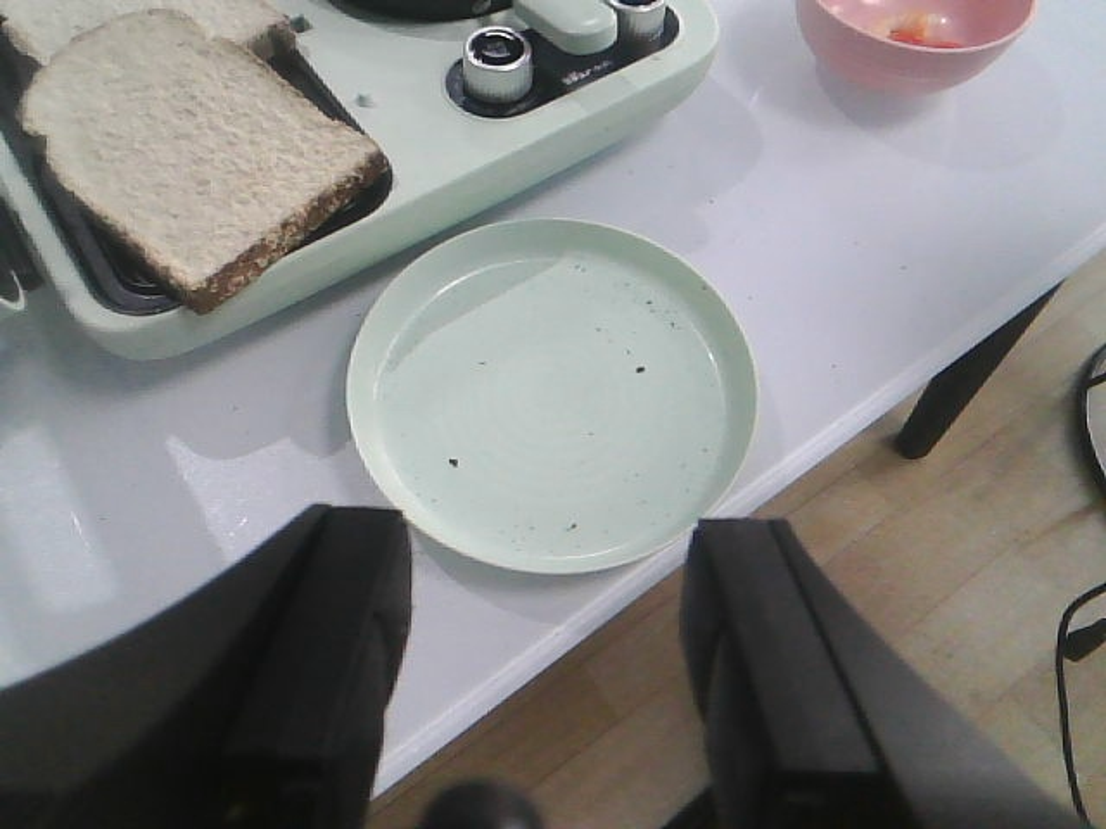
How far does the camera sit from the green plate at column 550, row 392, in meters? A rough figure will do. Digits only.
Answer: 0.40
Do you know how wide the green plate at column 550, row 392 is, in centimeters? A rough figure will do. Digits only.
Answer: 18
